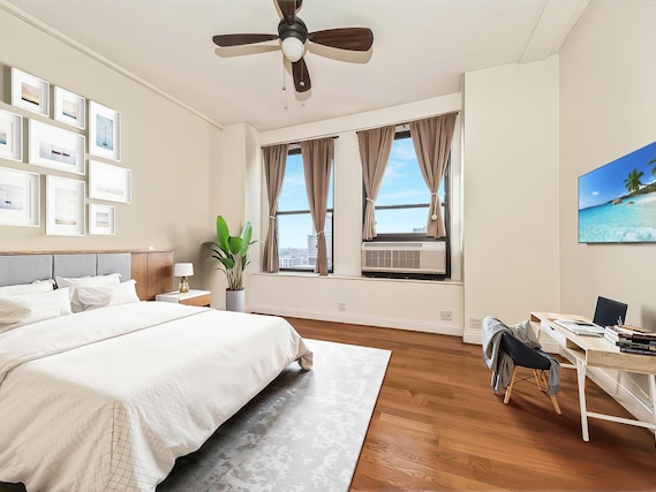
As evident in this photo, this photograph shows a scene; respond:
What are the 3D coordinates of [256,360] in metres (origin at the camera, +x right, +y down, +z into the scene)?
(-0.49, 0.79, 1.95)

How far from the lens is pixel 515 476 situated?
54.6 inches

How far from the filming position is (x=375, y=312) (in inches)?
157

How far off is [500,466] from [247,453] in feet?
4.46

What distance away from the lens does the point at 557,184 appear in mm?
2888

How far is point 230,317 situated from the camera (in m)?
2.39

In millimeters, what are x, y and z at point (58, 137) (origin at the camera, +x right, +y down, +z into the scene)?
(-2516, -1011, 2648)

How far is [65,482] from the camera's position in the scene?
3.68ft

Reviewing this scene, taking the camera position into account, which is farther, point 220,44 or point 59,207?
point 59,207

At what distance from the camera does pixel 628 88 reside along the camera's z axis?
186cm

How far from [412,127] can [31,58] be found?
4.02m

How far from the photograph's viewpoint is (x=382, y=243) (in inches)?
157

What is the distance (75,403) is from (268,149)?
4378 millimetres

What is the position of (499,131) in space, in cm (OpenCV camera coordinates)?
(192, -128, 310)

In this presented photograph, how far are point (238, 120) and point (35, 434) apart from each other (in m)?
4.32

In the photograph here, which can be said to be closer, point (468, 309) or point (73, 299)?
point (73, 299)

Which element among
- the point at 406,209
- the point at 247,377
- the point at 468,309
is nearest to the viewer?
the point at 247,377

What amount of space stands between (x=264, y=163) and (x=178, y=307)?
311cm

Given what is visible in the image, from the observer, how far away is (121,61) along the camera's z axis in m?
3.07

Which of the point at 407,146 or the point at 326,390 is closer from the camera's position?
the point at 326,390

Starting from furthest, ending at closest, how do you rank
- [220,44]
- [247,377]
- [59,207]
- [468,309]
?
[468,309], [59,207], [220,44], [247,377]

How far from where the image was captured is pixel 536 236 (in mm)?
2961

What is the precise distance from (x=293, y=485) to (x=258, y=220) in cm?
413
